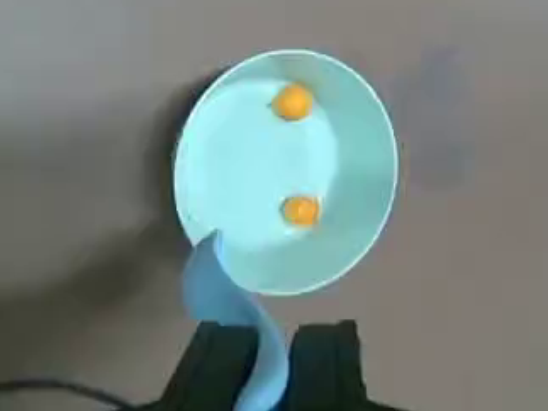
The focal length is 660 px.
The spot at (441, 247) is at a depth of 0.42 m.
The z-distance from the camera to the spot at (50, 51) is 0.31 m.
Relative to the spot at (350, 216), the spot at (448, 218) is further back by 0.06 m.
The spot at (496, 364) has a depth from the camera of 0.45 m.
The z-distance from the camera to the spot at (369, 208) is 0.35 m.
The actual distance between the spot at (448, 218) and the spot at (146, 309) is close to 0.20 m.
